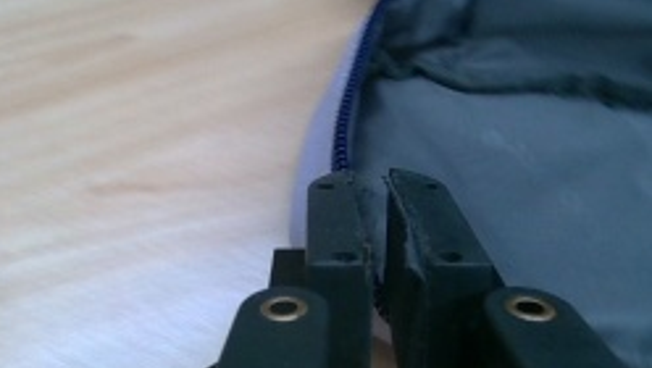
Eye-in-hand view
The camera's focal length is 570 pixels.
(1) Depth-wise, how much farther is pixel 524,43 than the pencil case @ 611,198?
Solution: by 30 millimetres
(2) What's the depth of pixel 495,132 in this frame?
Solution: Roughly 185 millimetres.
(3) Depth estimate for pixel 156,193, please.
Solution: Roughly 164 millimetres from the viewpoint.
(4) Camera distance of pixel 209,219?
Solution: It's 161 millimetres away.
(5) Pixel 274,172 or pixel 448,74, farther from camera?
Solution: Pixel 448,74 is the farther one.
